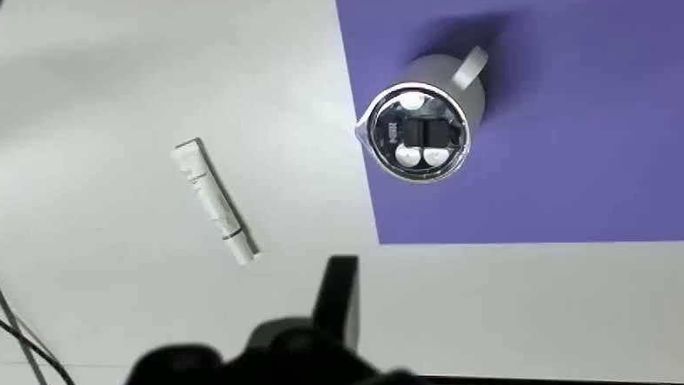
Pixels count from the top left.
Q: Which sits further from the lens, point (80, 27) or point (438, 142)?
a: point (80, 27)
b: point (438, 142)
A: a
Q: Which sits further from the lens, point (300, 272) or point (680, 81)?
a: point (300, 272)
b: point (680, 81)
A: a
Q: Which sits further from the lens, point (411, 275) or point (667, 131)?
a: point (411, 275)
b: point (667, 131)
A: a
Q: distance point (438, 142) and point (411, 275)
a: 155 millimeters
b: 110 millimeters
c: 220 millimeters
A: c
Q: What's the camera's distance to point (252, 25)?
a: 627 millimeters
b: 1209 millimeters
A: a
Q: Find the distance between point (80, 27) and point (680, 81).
a: 865 millimeters
b: 1957 millimeters
c: 575 millimeters
d: 1301 millimeters
A: c
